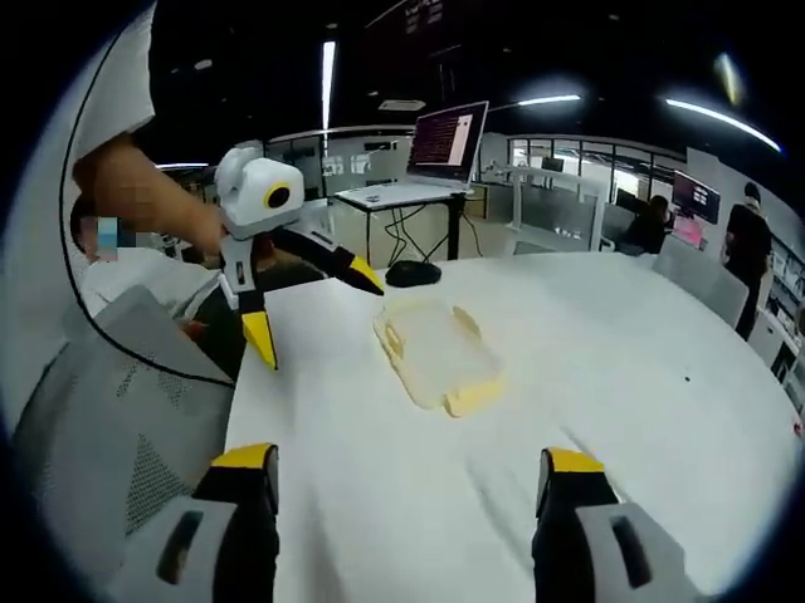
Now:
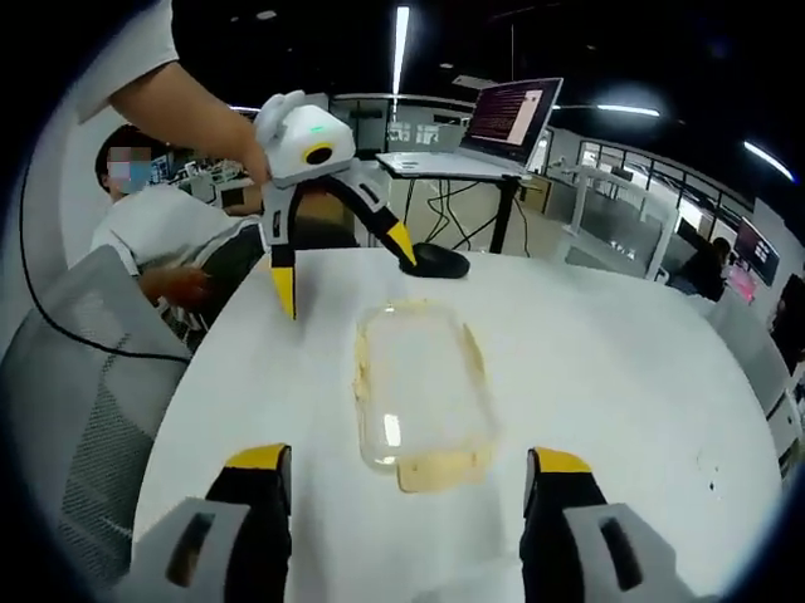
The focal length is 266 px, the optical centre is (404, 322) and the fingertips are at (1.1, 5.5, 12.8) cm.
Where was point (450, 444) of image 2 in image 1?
[470, 380]
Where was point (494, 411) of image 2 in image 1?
[494, 355]
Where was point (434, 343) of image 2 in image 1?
[434, 325]
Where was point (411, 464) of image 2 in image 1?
[454, 393]
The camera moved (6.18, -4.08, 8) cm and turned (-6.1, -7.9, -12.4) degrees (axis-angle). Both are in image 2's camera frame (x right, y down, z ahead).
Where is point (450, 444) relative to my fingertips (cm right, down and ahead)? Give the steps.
In image 1: (470, 380)
Lens distortion: too large to triangulate
Depth ≈ 18.2 cm
Right of the camera ≈ 3.5 cm
Down from the camera ≈ 9.2 cm
From the fingertips = (right, down, depth) − fingertips = (3.5, 9.2, 18.2) − (1.1, 5.5, 12.8) = (2.4, 3.7, 5.4) cm
Between the fingers? no
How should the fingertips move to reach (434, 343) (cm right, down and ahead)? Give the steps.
In image 1: (434, 325)
Lens distortion: small
Corrected for the turn = (434, 325) rotated by (6.1, 7.9, 12.4) degrees = (474, 307)
Shift in x = 474 − 434 = 40 px
Pixels from centre = 474 − 404 = 70 px
Depth = (focal length × move right − pixels from centre × move ahead) / shift = (266 × 6.18 − 70 × 8) / 40 = (1643.88 − 560) / 40 = 1083.88 / 40 = 27.1 cm
Right of the camera = (x − centre x) × depth / focal length = (434 − 404) × 27.1 / 266 = 3.1 cm
Down from the camera = (y − centre y) × depth / focal length = (343 − 322) × 27.1 / 266 = 2.1 cm
From the fingertips = (right, down, depth) − fingertips = (3.1, 2.1, 27.1) − (1.1, 5.5, 12.8) = (2.0, -3.4, 14.3) cm
Between the fingers? no
